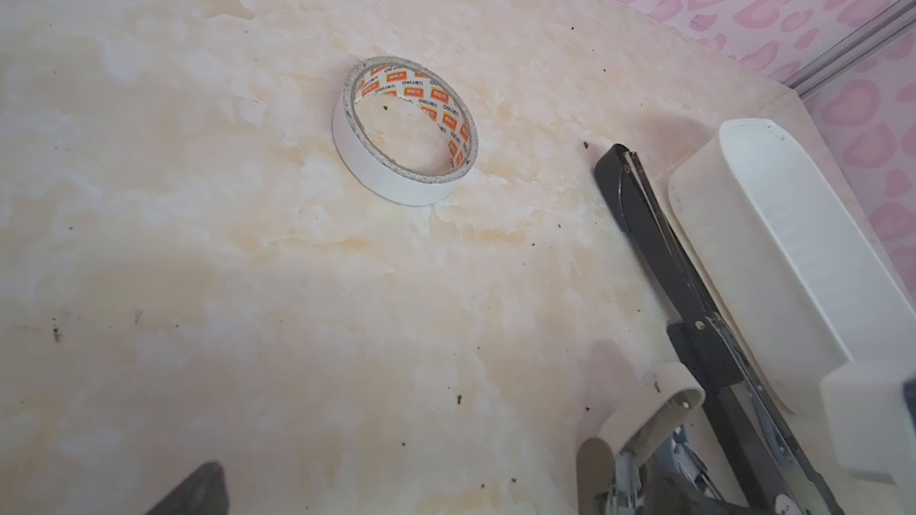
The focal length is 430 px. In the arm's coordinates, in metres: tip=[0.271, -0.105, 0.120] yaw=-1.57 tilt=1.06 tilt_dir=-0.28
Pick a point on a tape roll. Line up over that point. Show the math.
Tape roll: at (405, 129)
Spot straight below the gripper: (309, 502)
Offset right in the image ~ 0.036 m
Offset up in the image ~ 0.206 m
Image right, in the arm's axes = (cos(yaw), sin(yaw)) = (cos(-1.57), sin(-1.57)) = (0.001, -1.000)
Image up, in the arm's axes = (-sin(yaw), cos(yaw)) = (1.000, 0.001)
Move = offset right * image right + offset up * image up = 0.036 * (0.001, -1.000) + 0.206 * (1.000, 0.001) = (0.206, -0.036) m
New position = tip + move = (0.271, -0.105) + (0.206, -0.036) = (0.477, -0.141) m
Distance to move = sqrt(0.206**2 + (-0.036)**2) = 0.209 m
Lined up before moving (within 0.02 m)? 0.209 >= 0.02, so no
